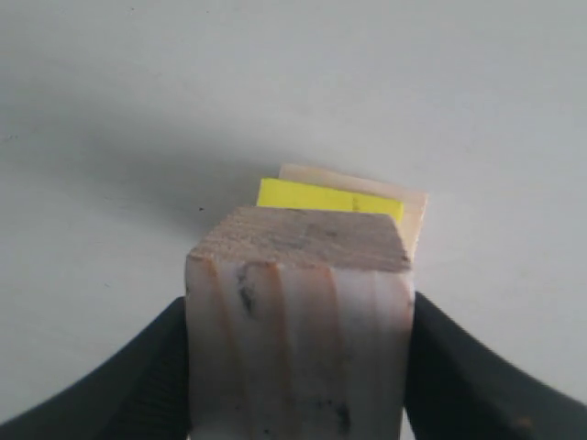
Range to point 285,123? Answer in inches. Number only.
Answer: 13.2
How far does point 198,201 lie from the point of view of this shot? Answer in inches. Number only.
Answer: 13.8
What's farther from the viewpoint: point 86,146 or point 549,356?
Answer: point 86,146
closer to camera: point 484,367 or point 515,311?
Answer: point 484,367
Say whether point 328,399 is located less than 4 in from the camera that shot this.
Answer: Yes.
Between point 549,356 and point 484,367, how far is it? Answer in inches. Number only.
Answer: 10.5
